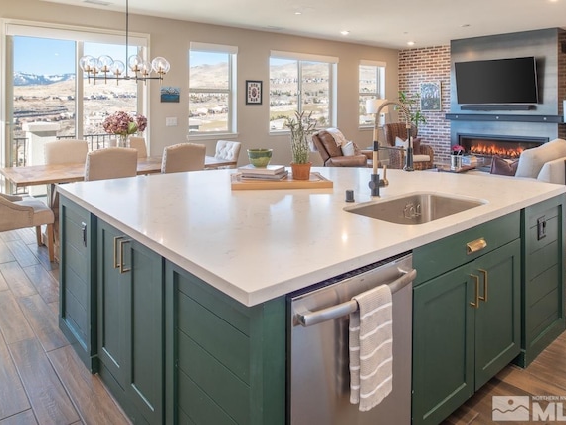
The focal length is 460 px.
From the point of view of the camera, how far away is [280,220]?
70.9 inches

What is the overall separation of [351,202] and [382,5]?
16.1 ft

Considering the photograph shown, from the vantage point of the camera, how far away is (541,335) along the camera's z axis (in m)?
2.48

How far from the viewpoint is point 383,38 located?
8.73 meters

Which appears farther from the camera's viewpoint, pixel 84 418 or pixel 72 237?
pixel 72 237

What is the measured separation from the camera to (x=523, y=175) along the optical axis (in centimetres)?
506

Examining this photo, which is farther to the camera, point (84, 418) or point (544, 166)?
point (544, 166)

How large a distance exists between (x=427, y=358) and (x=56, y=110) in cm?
587

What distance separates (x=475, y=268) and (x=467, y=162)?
18.2 feet

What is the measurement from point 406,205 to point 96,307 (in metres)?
1.62

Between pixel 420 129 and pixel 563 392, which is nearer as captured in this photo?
pixel 563 392

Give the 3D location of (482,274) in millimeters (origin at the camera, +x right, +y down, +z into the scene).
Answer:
(847, 261, 1942)

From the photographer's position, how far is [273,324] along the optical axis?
46.7 inches

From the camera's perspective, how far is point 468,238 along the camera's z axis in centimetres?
184

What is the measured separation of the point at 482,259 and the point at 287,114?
7.00 m

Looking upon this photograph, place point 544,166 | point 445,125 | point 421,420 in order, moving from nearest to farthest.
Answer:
point 421,420, point 544,166, point 445,125

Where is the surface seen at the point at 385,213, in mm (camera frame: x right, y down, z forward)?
(504, 5, 2248)

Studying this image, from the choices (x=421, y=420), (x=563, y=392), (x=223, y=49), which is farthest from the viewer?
(x=223, y=49)

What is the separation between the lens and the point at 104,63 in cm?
493

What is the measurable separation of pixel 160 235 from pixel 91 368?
1129 millimetres

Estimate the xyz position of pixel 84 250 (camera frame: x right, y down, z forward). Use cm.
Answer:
(-99, 19, 226)

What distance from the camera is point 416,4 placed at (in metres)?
6.03

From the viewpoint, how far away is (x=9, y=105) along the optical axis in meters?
5.57
